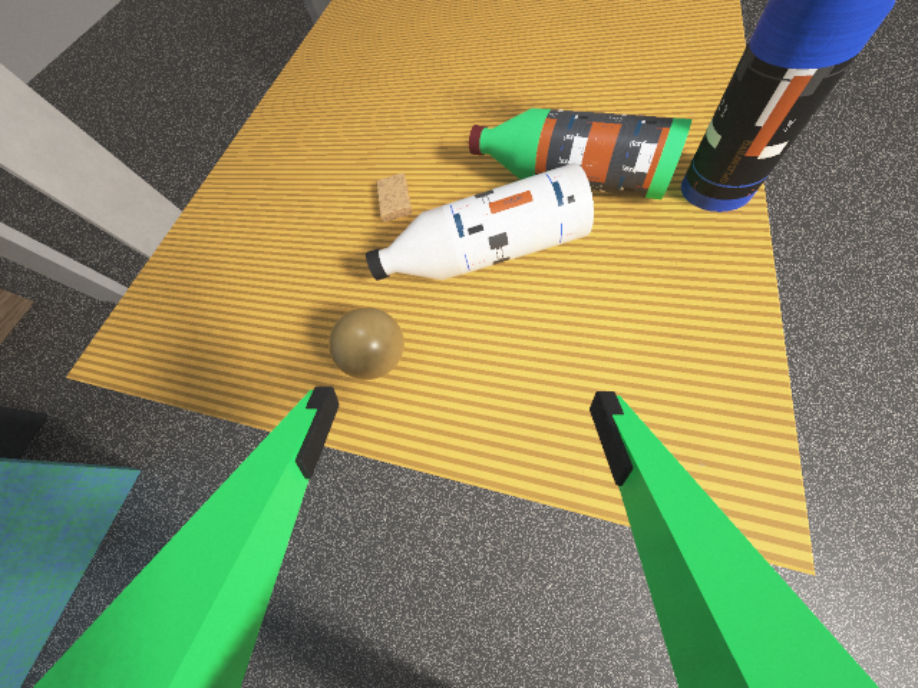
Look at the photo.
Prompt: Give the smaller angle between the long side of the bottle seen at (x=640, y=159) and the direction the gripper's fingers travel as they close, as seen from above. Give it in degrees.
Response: 23

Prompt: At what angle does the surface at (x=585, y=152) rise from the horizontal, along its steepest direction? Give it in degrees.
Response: 54

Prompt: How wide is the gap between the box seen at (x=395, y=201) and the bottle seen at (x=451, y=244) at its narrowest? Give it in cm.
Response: 6

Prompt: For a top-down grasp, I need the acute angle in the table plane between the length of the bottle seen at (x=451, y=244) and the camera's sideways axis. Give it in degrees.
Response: 13

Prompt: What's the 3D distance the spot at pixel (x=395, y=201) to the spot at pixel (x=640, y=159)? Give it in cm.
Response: 27

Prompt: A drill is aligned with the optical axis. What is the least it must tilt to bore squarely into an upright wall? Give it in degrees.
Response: 63

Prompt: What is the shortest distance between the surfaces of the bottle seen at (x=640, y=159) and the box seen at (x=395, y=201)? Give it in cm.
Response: 9

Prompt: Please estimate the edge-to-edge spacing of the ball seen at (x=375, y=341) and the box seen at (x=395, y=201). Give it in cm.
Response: 15

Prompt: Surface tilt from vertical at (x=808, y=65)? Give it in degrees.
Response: 0

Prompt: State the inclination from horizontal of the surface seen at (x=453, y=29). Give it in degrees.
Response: 0

